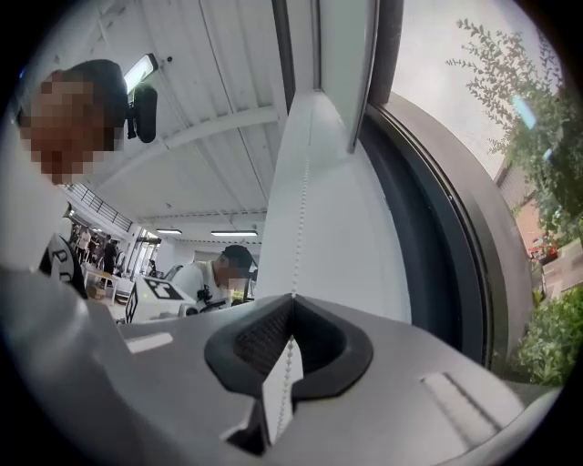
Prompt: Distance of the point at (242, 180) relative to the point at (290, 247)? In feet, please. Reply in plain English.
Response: Taking depth into account, the point at (290, 247) and the point at (242, 180) are 7.1 feet apart.

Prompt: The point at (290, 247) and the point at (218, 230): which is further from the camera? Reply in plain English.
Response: Of the point at (290, 247) and the point at (218, 230), the one with the larger depth is the point at (218, 230).

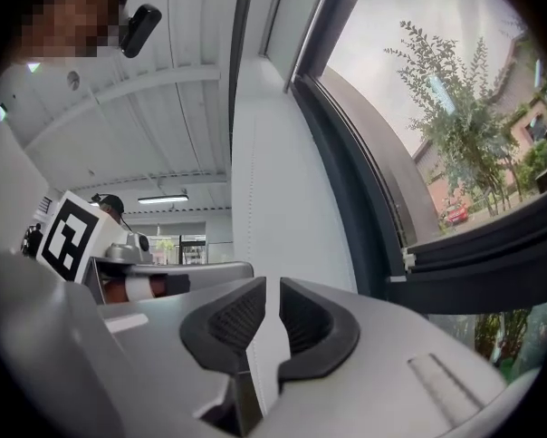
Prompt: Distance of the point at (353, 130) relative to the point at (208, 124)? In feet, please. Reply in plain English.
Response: Taking depth into account, the point at (208, 124) and the point at (353, 130) are 6.3 feet apart.

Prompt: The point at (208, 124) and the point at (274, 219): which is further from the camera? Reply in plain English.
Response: Of the point at (208, 124) and the point at (274, 219), the one with the larger depth is the point at (208, 124).

